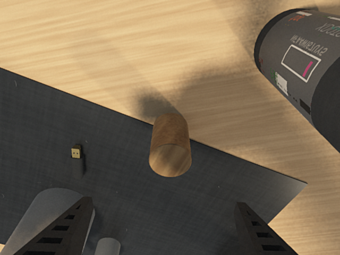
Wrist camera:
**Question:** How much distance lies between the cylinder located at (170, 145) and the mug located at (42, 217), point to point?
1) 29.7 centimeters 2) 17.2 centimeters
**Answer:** 2) 17.2 centimeters

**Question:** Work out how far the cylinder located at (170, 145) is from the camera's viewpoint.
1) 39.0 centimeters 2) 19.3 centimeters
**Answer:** 2) 19.3 centimeters

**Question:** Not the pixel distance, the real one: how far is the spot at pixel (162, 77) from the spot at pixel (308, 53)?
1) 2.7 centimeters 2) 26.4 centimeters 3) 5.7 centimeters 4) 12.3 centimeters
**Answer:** 4) 12.3 centimeters

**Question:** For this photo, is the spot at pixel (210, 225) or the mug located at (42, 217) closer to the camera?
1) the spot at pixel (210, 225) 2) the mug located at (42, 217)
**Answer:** 2) the mug located at (42, 217)

